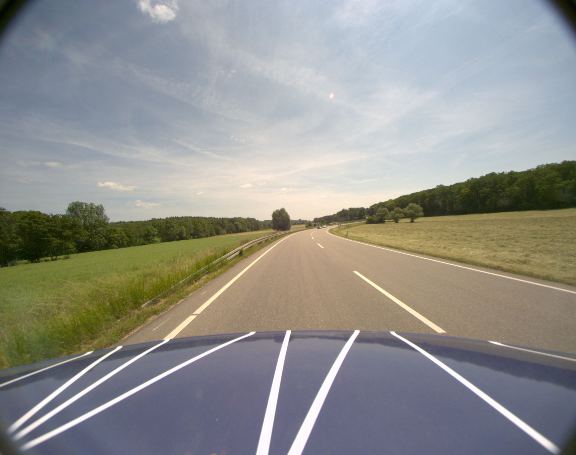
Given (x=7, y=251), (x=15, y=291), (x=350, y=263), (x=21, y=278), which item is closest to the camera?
(x=350, y=263)

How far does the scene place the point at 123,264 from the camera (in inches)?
696

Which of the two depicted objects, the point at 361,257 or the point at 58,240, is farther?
the point at 58,240

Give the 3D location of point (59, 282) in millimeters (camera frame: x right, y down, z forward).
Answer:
(-13600, 3110, 11982)

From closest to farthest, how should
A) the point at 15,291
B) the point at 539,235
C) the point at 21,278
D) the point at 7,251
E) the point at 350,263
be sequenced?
the point at 350,263 → the point at 15,291 → the point at 21,278 → the point at 539,235 → the point at 7,251

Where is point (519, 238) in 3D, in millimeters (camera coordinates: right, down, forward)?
(26527, 954, 23336)

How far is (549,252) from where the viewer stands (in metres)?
13.1

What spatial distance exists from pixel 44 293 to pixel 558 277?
22116 mm

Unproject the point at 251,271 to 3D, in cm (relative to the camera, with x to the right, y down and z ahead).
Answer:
(-149, 162, 791)

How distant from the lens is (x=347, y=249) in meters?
14.5

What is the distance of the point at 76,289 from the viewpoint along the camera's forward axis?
8809 mm

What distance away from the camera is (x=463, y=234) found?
3172 cm

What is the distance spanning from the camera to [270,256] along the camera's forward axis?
11944 millimetres

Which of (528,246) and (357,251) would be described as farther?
(528,246)

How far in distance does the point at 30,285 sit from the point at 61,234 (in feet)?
181

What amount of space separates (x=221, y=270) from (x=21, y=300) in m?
8.32

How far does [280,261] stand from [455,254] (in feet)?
47.2

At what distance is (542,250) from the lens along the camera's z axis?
13.7 m

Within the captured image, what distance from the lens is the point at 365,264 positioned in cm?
892

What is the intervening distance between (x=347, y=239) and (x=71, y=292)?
2327cm

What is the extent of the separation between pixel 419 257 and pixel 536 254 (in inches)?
404

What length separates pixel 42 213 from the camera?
1834 inches

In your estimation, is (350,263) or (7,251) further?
(7,251)
